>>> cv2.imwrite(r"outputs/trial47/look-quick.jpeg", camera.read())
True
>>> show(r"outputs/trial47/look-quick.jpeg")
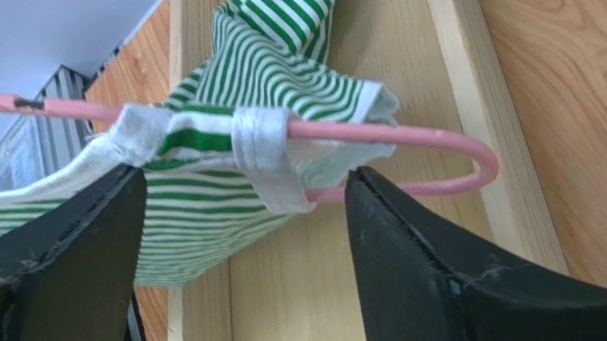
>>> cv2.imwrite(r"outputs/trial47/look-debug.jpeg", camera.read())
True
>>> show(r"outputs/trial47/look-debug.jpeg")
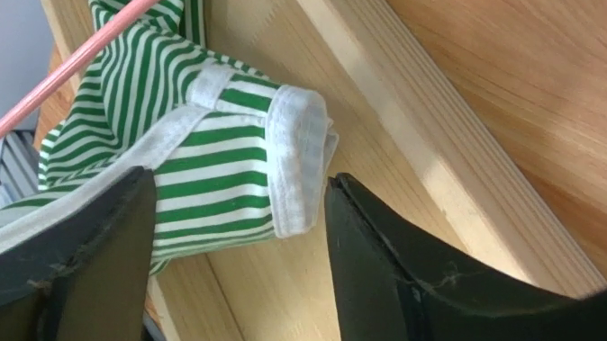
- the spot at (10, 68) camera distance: 68 centimetres.
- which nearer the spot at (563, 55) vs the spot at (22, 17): The spot at (563, 55).
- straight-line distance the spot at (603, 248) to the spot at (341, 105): 14 centimetres.
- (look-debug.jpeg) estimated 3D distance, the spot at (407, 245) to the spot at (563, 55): 19 centimetres.
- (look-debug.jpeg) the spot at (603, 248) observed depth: 25 centimetres.
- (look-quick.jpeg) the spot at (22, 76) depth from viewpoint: 70 centimetres.
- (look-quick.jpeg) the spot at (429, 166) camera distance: 36 centimetres.
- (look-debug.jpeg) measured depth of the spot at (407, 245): 10 centimetres.
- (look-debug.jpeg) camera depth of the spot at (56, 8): 49 centimetres.
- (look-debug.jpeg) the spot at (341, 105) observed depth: 33 centimetres.
